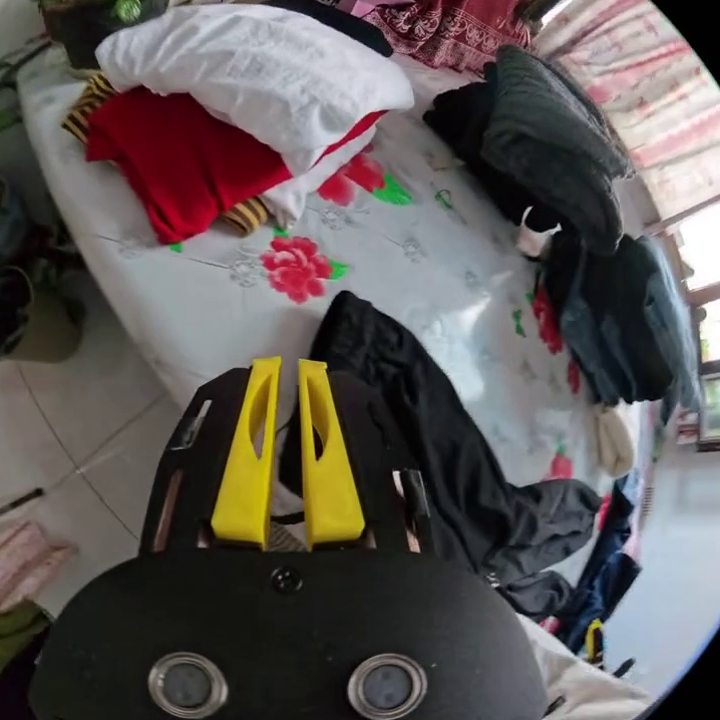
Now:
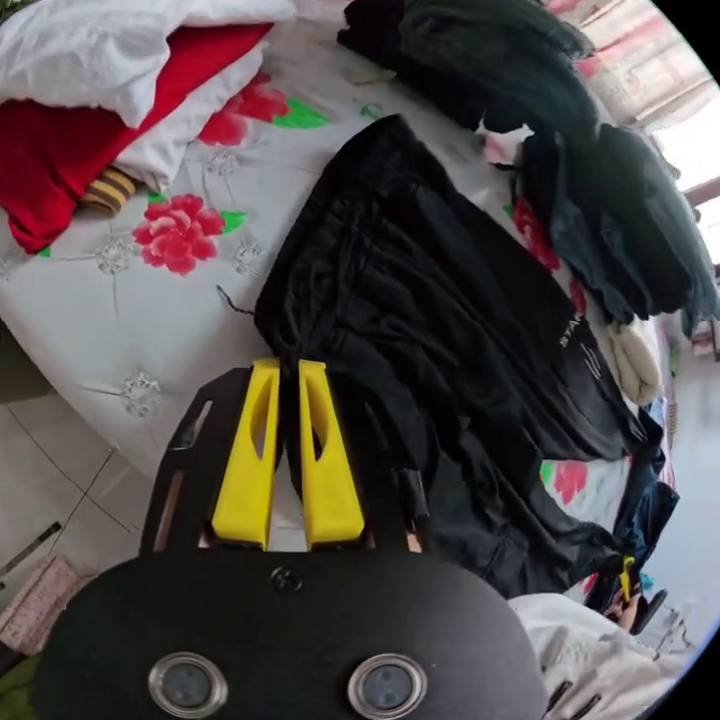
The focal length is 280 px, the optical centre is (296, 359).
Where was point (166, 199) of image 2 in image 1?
[289, 236]
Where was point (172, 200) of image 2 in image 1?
[293, 238]
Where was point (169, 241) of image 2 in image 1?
[290, 273]
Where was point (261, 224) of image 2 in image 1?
[357, 278]
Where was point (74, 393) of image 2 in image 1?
[182, 376]
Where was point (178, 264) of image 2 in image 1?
[296, 294]
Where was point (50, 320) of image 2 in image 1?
[173, 308]
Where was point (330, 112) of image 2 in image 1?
[414, 193]
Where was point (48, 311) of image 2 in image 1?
[172, 299]
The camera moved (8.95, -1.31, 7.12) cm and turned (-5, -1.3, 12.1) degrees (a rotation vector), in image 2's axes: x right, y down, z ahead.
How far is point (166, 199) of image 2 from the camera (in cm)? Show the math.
Match in image 1: (289, 236)
Lens distortion: too large to triangulate
Depth by eye ≈ 22.5 cm
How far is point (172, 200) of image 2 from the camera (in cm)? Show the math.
Match in image 1: (293, 238)
Lens distortion: too large to triangulate
Depth by eye ≈ 22.7 cm
